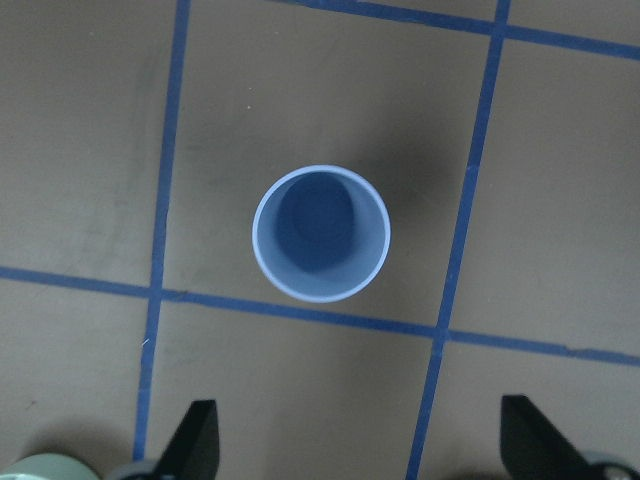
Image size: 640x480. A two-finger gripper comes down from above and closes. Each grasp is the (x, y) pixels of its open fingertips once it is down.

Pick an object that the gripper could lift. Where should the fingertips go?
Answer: [[250, 230], [392, 226]]

